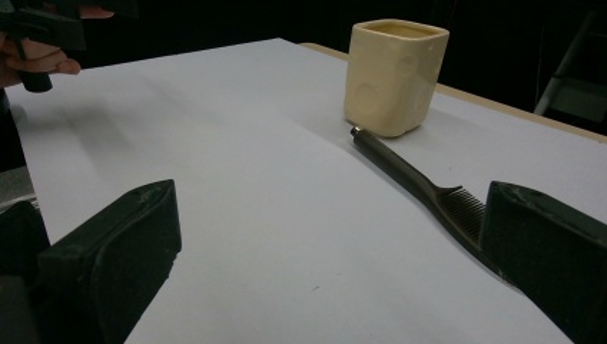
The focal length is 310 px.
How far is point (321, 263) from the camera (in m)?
0.22
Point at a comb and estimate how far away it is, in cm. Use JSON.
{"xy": [458, 211], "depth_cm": 24.6}
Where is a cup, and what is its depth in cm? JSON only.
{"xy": [397, 46], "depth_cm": 29.0}
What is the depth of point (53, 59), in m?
0.34
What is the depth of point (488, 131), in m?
0.38
